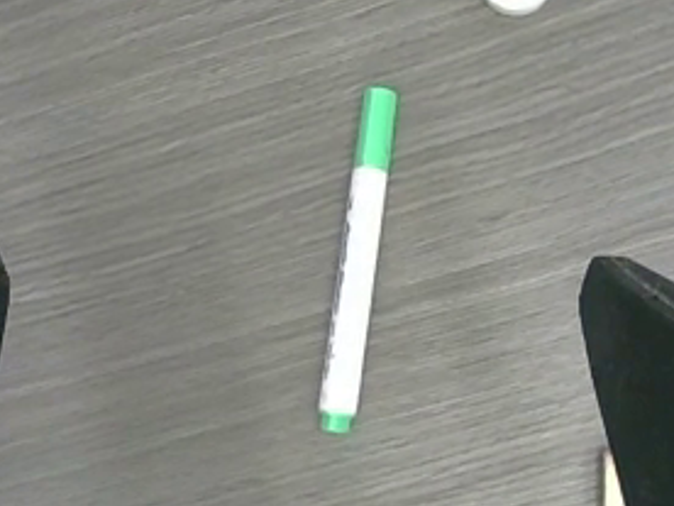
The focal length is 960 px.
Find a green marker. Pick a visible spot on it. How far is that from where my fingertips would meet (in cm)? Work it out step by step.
Where the fingertips would meet: pixel (302, 267), depth ≈ 14.9 cm
Green marker: pixel (379, 108), depth ≈ 34.9 cm
Ahead = object depth - fingertip depth = 34.9 - 14.9 = 20.0 cm
Right of the fingertips ≈ 2.3 cm
Down from the fingertips ≈ -3.3 cm
Straight-line distance = sqrt(ahead^2 + right^2 + down^2) = sqrt(20.0^2 + 2.3^2 + (-3.3)^2) = 20.4 cm
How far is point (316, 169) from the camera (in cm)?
35.8
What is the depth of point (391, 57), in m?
0.36
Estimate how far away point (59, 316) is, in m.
0.36
